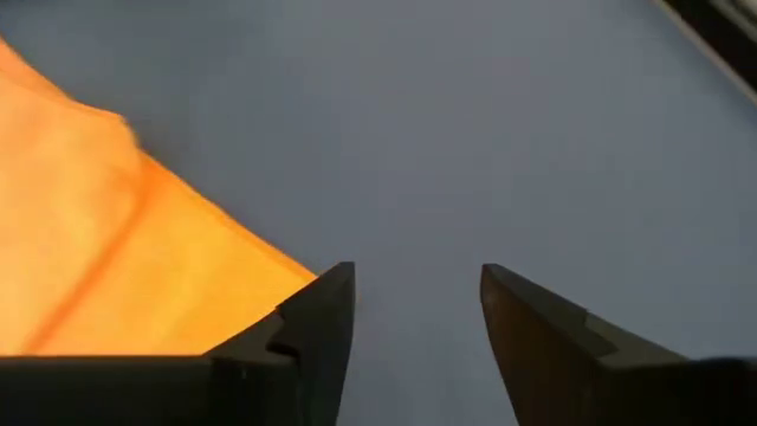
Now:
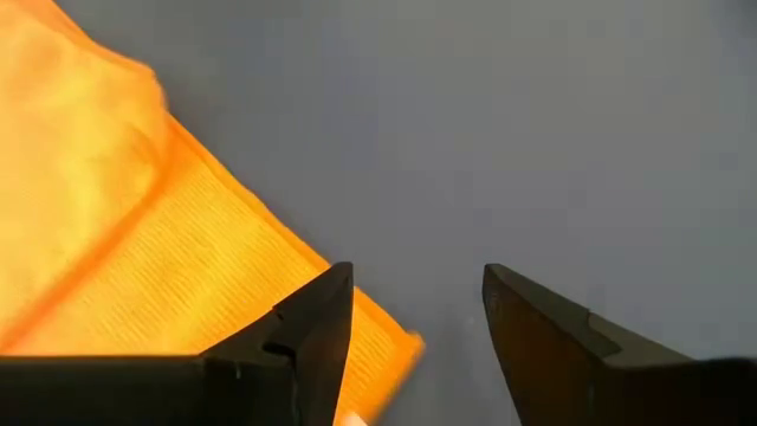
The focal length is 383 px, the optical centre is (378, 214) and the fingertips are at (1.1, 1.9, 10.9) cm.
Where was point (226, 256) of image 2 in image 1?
[201, 261]
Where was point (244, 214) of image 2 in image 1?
[213, 225]
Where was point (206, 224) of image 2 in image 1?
[182, 237]
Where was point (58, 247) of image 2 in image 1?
[62, 268]
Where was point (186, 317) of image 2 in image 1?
[171, 314]
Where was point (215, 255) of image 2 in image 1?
[193, 263]
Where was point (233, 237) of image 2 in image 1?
[206, 245]
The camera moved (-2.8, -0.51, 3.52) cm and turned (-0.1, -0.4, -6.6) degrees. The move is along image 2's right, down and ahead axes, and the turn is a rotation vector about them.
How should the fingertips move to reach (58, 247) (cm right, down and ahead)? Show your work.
Match in image 1: (62, 268)
Lens distortion: small
With the camera's turn undone = (62, 268) rotated by (0.1, 0.4, 6.6) degrees = (62, 231)
Shift in y = 231 − 247 = -16 px
Pixels from centre = 231 − 214 = 17 px
Depth = (focal length × move down − pixels from centre × move ahead) / shift = (383 × (-0.51) − 17 × 3.52) / (-16) = (-195.33 − 59.84) / (-16) = -255.17 / (-16) = 15.9 cm
Right of the camera ≈ -13.5 cm
Down from the camera ≈ 1.4 cm
Offset = (right, down, depth) − fingertips = (-13.5, 1.4, 15.9) − (1.1, 1.9, 10.9) = (-14.6, -0.5, 5.0) cm
Between the fingers? no
